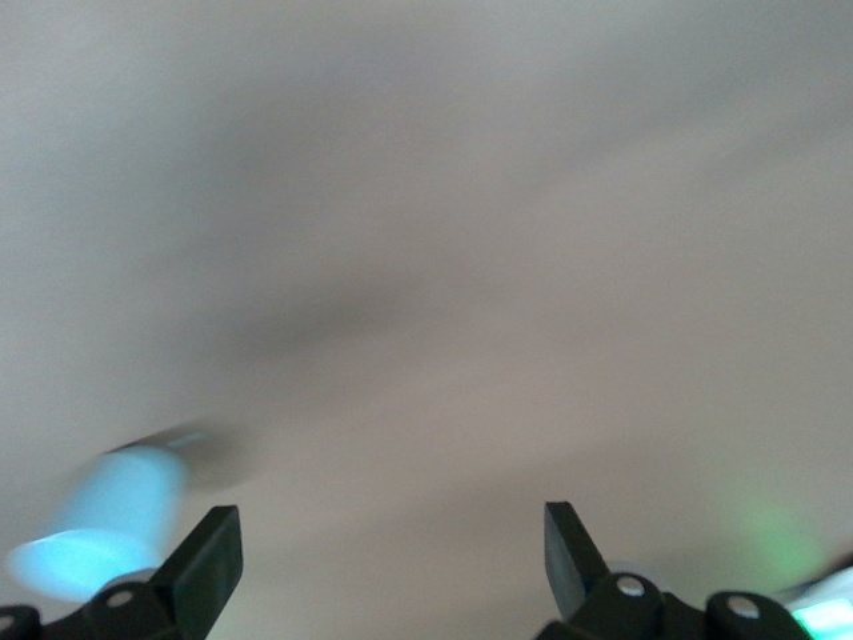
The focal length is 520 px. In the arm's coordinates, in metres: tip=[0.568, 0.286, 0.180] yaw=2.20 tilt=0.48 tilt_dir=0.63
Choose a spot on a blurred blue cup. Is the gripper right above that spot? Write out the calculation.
Blurred blue cup: pixel (101, 532)
Where the gripper would land: (407, 253)
Gap right in the image: about -0.185 m
Gap up in the image: about -0.132 m
Image right, in the arm's axes = (cos(yaw), sin(yaw)) = (cos(2.20), sin(2.20)) = (-0.589, 0.808)
Image up, in the arm's axes = (-sin(yaw), cos(yaw)) = (-0.808, -0.589)
Move = gap right * image right + gap up * image up = -0.185 * (-0.589, 0.808) + (-0.132) * (-0.808, -0.589) = (0.216, -0.072) m
Goal = tip + move = (0.568, 0.286) + (0.216, -0.072) = (0.784, 0.214) m
Length of the move = sqrt(0.216^2 + (-0.072)^2) = 0.228 m
Lined up (within 0.02 m)? 0.228 >= 0.02, so no
